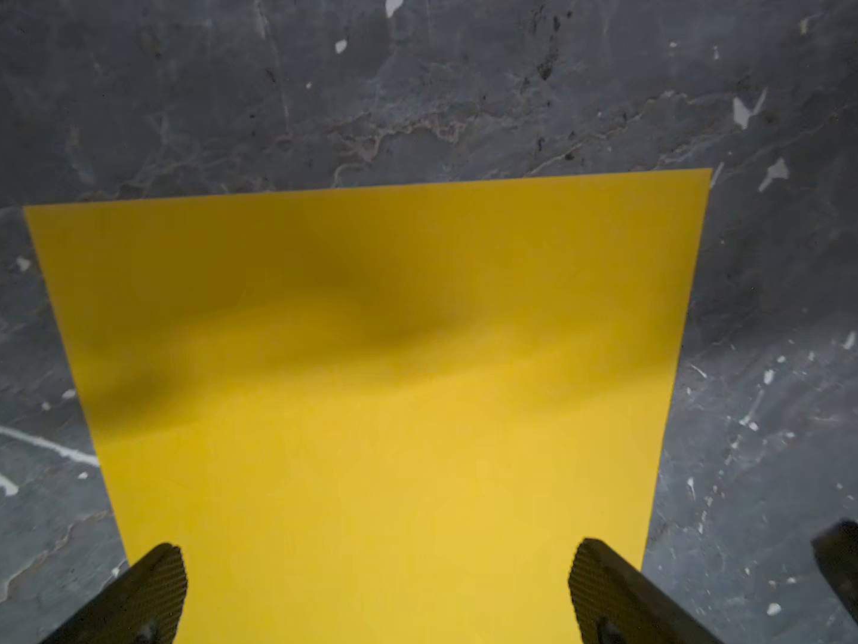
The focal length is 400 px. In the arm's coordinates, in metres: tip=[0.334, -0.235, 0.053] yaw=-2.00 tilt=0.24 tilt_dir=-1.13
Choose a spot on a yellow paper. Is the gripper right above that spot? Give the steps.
Yellow paper: pixel (374, 377)
Spot straight below the gripper: (353, 465)
Gap right in the image ≈ 0.006 m
Gap up in the image ≈ 0.029 m
Image right, in the arm's axes = (cos(yaw), sin(yaw)) = (cos(-2.00), sin(-2.00)) = (-0.416, -0.909)
Image up, in the arm's axes = (-sin(yaw), cos(yaw)) = (0.909, -0.416)
Move = gap right × image right + gap up × image up = 0.006 × (-0.416, -0.909) + 0.029 × (0.909, -0.416) = (0.024, -0.018) m
New position = tip + move = (0.334, -0.235) + (0.024, -0.018) = (0.358, -0.253) m
Distance to move = √(0.024² + (-0.018)²) = 0.030 m
Lined up (within 0.02 m)? 0.030 ≥ 0.02, so no
